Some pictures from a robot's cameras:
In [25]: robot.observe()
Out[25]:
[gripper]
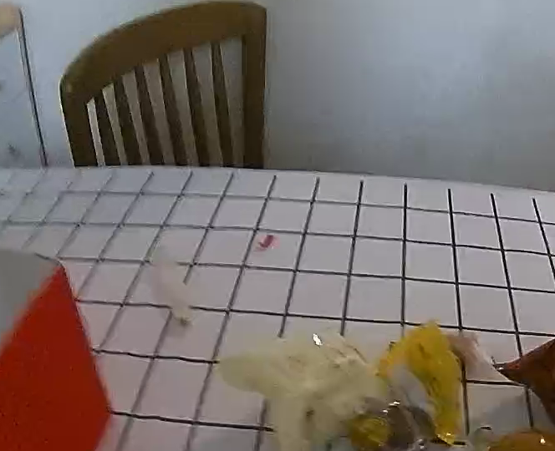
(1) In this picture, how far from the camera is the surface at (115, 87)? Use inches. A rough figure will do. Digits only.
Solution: 38
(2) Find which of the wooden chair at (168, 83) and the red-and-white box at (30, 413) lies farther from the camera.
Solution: wooden chair
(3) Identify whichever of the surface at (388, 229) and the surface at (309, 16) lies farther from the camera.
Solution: surface at (309, 16)
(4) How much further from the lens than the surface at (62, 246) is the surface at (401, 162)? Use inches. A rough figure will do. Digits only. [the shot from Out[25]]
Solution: 30
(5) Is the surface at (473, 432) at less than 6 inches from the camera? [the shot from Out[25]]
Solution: No.
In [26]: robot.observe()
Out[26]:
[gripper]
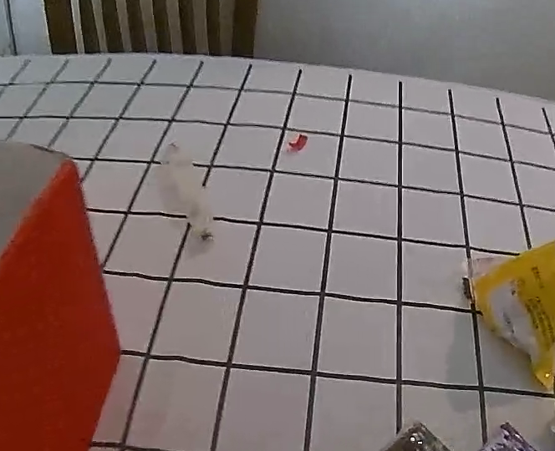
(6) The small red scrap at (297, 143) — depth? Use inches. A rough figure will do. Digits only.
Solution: 16
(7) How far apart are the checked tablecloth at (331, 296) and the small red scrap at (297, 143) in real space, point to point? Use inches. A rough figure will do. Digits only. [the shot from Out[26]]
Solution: 5
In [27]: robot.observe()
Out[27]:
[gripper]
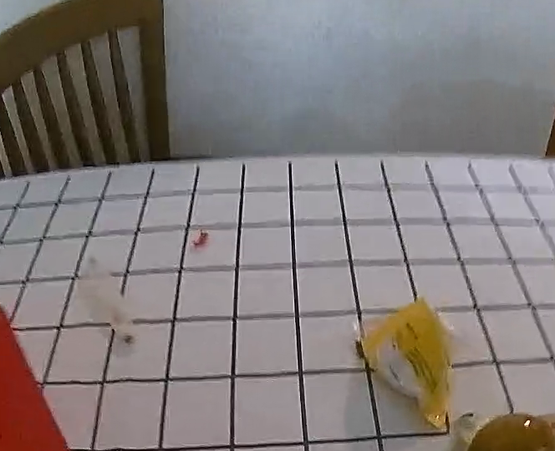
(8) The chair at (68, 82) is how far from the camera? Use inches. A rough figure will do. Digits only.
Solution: 38
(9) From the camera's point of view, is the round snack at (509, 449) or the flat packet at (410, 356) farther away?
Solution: flat packet
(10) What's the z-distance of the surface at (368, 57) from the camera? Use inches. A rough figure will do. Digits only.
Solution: 46
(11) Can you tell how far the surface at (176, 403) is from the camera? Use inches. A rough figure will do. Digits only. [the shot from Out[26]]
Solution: 10
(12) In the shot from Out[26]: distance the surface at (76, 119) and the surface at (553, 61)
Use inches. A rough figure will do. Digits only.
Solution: 39
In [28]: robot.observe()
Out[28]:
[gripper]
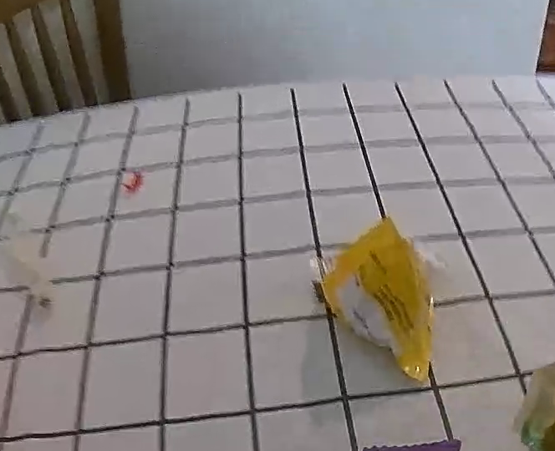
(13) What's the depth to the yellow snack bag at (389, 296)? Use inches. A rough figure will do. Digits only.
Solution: 10
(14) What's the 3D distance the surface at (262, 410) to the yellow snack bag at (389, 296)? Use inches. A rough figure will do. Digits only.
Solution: 3
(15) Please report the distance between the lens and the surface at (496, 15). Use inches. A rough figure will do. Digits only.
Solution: 44
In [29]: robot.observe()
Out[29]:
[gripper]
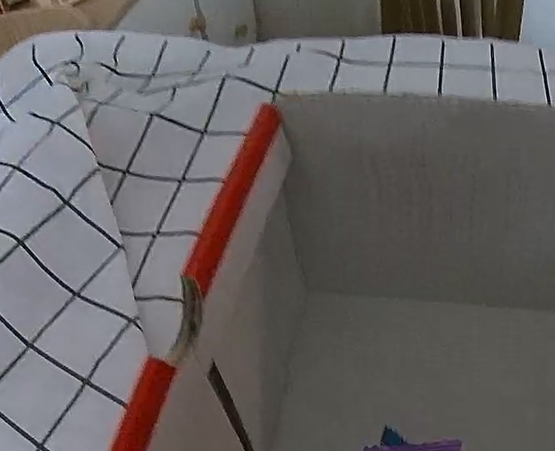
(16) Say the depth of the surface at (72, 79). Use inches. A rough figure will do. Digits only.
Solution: 17
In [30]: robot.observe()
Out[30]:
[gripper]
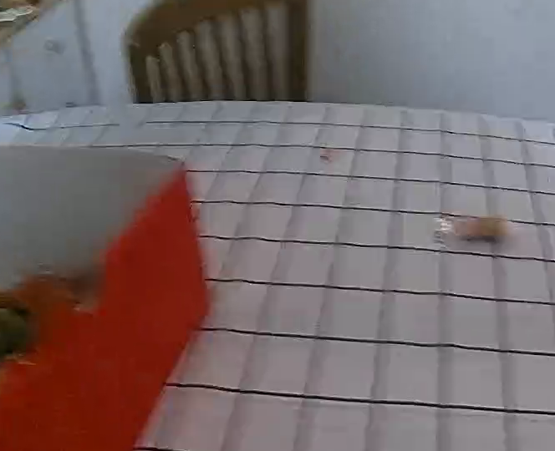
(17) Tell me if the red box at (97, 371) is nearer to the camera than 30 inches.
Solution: Yes.
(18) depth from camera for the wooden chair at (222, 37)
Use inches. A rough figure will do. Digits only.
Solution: 45
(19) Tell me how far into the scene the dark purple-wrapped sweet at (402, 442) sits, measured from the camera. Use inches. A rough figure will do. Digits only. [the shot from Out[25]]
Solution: 11
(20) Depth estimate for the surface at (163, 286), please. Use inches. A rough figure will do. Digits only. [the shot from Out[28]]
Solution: 12
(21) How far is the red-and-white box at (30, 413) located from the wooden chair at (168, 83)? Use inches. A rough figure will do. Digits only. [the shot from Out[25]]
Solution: 34
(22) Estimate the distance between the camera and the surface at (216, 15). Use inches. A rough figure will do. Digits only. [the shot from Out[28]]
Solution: 42
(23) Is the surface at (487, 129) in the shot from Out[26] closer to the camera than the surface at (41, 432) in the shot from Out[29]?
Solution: No.
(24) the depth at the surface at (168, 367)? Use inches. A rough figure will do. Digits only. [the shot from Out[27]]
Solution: 14
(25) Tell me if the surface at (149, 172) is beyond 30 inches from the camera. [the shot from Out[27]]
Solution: No.
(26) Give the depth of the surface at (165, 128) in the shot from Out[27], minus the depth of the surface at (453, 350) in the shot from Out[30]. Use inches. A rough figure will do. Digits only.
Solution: 33
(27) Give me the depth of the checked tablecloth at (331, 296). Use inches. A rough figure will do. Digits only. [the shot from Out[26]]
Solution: 12
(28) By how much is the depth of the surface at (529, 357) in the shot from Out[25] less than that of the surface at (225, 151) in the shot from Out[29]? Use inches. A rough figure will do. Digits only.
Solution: 4
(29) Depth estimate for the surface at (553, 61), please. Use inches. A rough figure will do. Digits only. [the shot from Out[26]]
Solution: 44
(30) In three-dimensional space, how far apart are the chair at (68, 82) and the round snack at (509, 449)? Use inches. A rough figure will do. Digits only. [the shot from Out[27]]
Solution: 36
